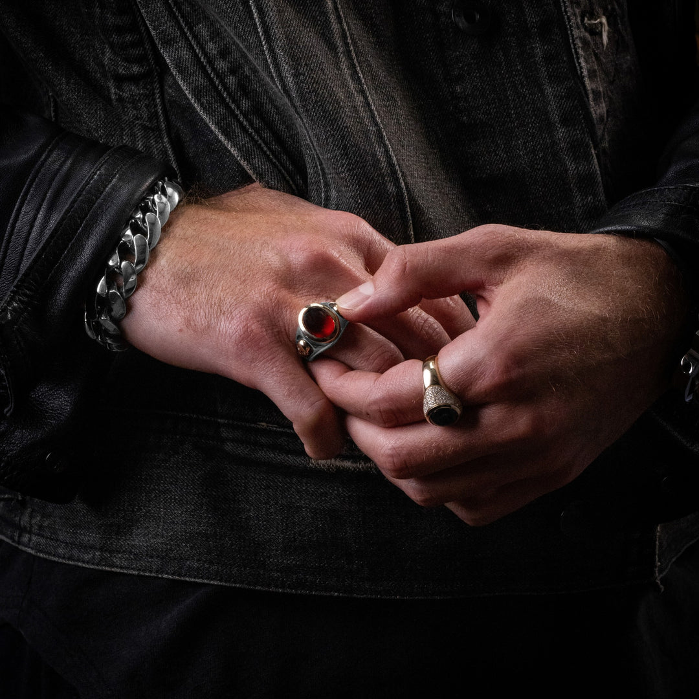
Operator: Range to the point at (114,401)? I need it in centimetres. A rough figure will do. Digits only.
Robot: 42
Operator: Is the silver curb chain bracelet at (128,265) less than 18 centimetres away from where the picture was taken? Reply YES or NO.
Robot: NO
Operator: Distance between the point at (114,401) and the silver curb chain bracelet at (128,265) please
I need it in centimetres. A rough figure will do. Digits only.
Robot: 8
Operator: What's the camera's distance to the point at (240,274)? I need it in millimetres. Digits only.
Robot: 351
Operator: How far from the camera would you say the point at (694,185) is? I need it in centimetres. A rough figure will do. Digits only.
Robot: 37
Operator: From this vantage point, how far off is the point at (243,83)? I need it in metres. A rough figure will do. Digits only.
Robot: 0.40
